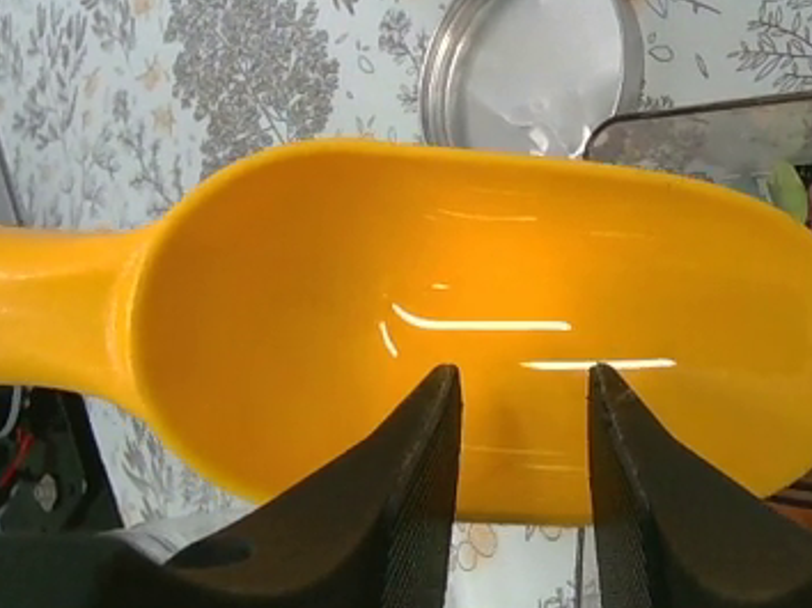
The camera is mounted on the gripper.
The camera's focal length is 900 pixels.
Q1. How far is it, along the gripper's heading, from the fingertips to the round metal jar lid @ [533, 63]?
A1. about 16.7cm

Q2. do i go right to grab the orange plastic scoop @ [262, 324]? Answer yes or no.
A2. no

